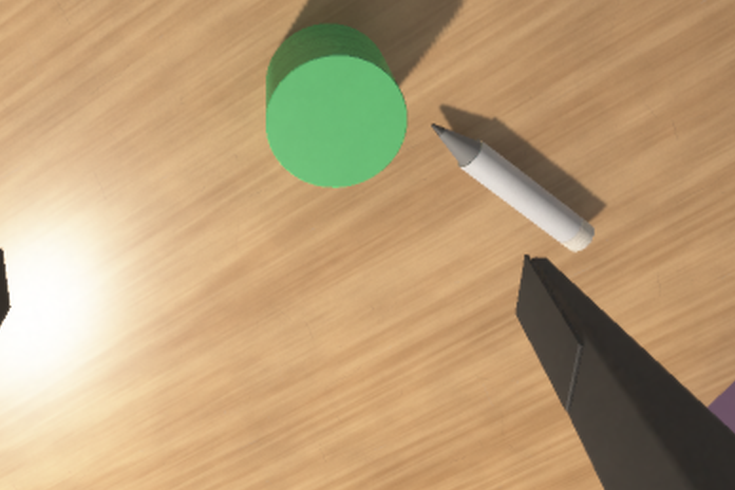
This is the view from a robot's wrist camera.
the marker L/R of the gripper: Right
end effector lateral offset to the cylinder: 2.4 cm right
the marker range from camera: 32.1 cm
TCP correction for the spot at pixel (445, 304): 8.4 cm right, 11.5 cm down
L/R of the spot at pixel (226, 228) w.r.t. gripper: Left
claw tip to the spot at pixel (266, 154) distance: 17.0 cm
